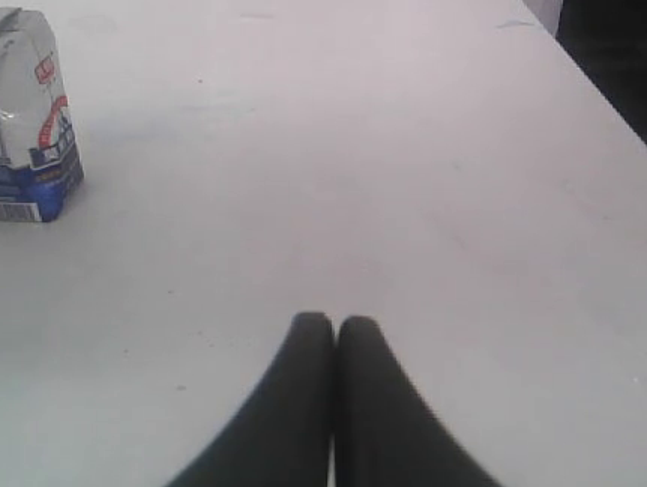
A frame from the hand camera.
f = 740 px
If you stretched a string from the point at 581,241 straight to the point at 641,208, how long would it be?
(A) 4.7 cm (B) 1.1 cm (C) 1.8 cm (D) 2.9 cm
(A)

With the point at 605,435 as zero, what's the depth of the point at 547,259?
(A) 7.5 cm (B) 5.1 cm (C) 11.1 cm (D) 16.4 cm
(A)

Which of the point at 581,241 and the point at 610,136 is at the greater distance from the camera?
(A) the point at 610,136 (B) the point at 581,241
(A)

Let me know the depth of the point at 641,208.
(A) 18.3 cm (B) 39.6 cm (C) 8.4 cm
(B)

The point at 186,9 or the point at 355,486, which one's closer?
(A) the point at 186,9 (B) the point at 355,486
(B)

